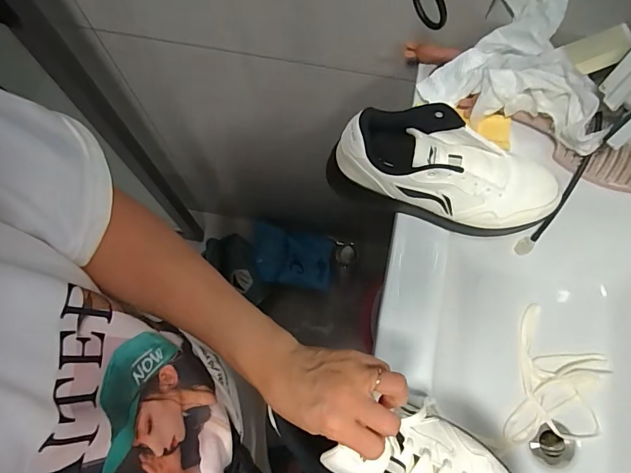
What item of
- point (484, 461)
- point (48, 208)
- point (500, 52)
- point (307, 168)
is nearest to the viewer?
point (48, 208)

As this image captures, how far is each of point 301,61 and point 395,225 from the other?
345 mm

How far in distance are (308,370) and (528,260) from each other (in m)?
0.430

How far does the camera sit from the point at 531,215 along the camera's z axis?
1.613 ft

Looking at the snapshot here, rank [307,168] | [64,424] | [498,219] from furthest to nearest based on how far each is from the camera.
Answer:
1. [307,168]
2. [498,219]
3. [64,424]

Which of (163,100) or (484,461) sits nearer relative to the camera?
(484,461)

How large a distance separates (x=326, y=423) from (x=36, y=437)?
0.609 feet

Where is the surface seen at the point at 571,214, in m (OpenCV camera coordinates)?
(0.360, -0.030, 0.578)

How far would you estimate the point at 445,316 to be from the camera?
575mm

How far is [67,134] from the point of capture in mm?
292

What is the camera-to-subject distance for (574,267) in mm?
603

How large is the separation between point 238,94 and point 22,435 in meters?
0.749

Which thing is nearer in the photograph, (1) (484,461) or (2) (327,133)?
(1) (484,461)

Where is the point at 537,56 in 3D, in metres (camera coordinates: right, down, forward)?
(0.289, -0.233, 0.545)

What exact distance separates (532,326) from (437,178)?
1.012 ft

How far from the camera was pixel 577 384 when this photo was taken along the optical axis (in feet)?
1.837

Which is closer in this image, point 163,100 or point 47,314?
point 47,314

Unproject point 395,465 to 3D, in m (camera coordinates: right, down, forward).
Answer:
(0.069, 0.196, 0.342)

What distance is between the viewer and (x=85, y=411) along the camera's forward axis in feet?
0.775

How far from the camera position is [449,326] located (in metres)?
0.573

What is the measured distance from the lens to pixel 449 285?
23.21 inches

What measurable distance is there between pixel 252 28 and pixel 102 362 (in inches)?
23.28

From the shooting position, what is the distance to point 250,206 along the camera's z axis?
51.48 inches
